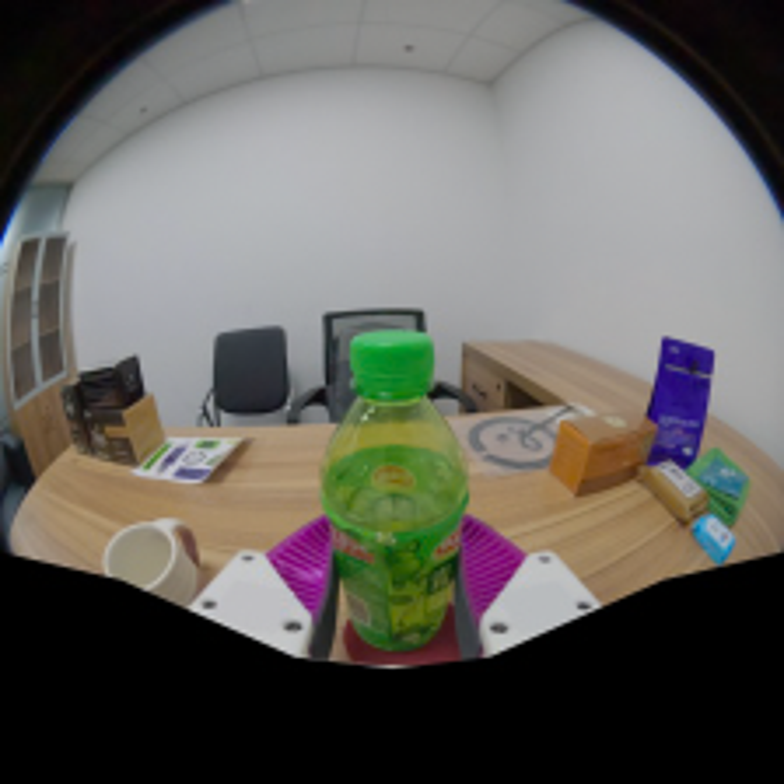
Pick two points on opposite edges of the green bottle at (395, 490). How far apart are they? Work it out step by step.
Real span ≈ 4.7 cm
Opposite edges: (323, 490), (467, 490)
Span in pixels = 467 - 323 = 144 px
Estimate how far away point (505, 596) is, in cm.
7.0
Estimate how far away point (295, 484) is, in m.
0.356
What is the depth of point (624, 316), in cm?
82.0
